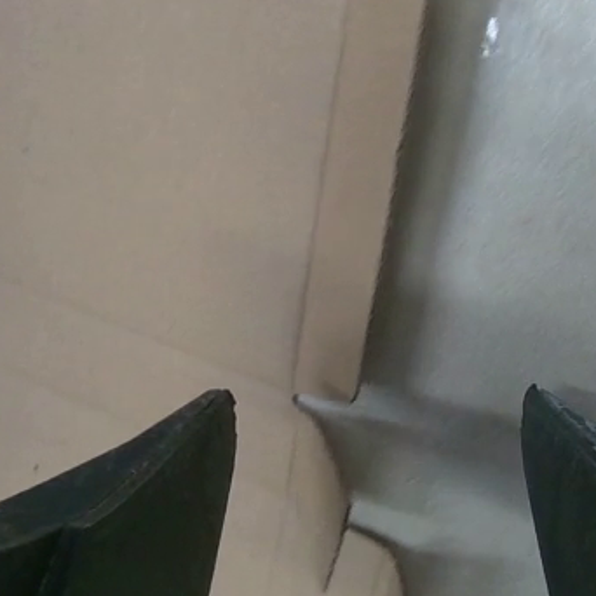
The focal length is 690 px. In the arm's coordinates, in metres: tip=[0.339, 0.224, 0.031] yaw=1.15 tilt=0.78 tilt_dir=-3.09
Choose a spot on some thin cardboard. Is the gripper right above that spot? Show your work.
Thin cardboard: at (110, 135)
Where the gripper would land: (407, 381)
Gap right in the image ≈ -0.085 m
Gap up in the image ≈ 0.060 m
Image right, in the arm's axes = (cos(yaw), sin(yaw)) = (cos(1.15), sin(1.15)) = (0.408, 0.913)
Image up, in the arm's axes = (-sin(yaw), cos(yaw)) = (-0.913, 0.408)
Move = gap right × image right + gap up × image up = -0.085 × (0.408, 0.913) + 0.060 × (-0.913, 0.408) = (-0.089, -0.053) m
Goal = tip + move = (0.339, 0.224) + (-0.089, -0.053) = (0.250, 0.171) m
Length of the move = √((-0.089)² + (-0.053)²) = 0.104 m
Lined up (within 0.02 m)? 0.104 ≥ 0.02, so no
